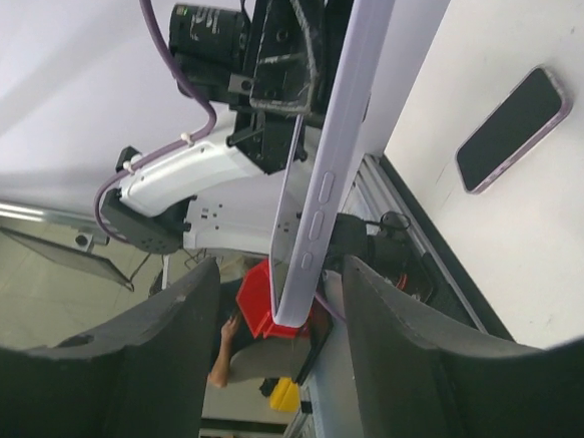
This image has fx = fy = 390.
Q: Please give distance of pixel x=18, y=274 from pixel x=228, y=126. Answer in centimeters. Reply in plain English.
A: Straight-line distance, pixel x=18, y=274 to pixel x=228, y=126: 345.7 centimeters.
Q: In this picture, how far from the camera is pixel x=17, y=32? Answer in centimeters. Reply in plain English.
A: Pixel x=17, y=32 has a depth from the camera of 66.5 centimeters.
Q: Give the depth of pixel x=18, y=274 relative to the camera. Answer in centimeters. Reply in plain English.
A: Relative to the camera, pixel x=18, y=274 sits at a depth of 304.2 centimeters.
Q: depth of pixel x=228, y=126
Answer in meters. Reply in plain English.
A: From where the picture was taken, pixel x=228, y=126 is about 0.362 meters away.
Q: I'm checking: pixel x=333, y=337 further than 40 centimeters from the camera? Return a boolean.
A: true
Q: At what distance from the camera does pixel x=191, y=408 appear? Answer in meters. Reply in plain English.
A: From where the picture was taken, pixel x=191, y=408 is about 0.098 meters away.
